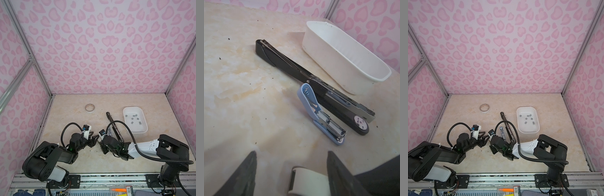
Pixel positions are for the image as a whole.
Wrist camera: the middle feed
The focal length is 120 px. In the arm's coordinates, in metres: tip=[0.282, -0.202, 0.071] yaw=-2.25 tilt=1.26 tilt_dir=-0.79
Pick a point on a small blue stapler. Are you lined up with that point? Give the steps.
Small blue stapler: at (320, 112)
Where the gripper would land if lowered vertically: (271, 177)
Offset right in the picture ≈ 0.073 m
Offset up in the picture ≈ 0.088 m
Picture right, in the arm's axes = (cos(yaw), sin(yaw)) = (cos(-2.25), sin(-2.25)) = (-0.628, -0.778)
Picture up, in the arm's axes = (-sin(yaw), cos(yaw)) = (0.778, -0.628)
Move = offset right · picture right + offset up · picture up = 0.073 · (-0.628, -0.778) + 0.088 · (0.778, -0.628) = (0.023, -0.112) m
Target = tip + move = (0.282, -0.202) + (0.023, -0.112) = (0.305, -0.314) m
Length of the move = √(0.023² + (-0.112)²) = 0.114 m
Lined up (within 0.02 m)? 0.114 ≥ 0.02, so no
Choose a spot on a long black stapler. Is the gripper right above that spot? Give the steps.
Long black stapler: at (291, 65)
Where the gripper would land if lowered vertically: (271, 177)
Offset right in the picture ≈ 0.015 m
Offset up in the picture ≈ 0.178 m
Picture right, in the arm's axes = (cos(yaw), sin(yaw)) = (cos(-2.25), sin(-2.25)) = (-0.628, -0.778)
Picture up, in the arm's axes = (-sin(yaw), cos(yaw)) = (0.778, -0.628)
Move = offset right · picture right + offset up · picture up = 0.015 · (-0.628, -0.778) + 0.178 · (0.778, -0.628) = (0.129, -0.123) m
Target = tip + move = (0.282, -0.202) + (0.129, -0.123) = (0.411, -0.325) m
Length of the move = √(0.129² + (-0.123)²) = 0.178 m
Lined up (within 0.02 m)? 0.178 ≥ 0.02, so no
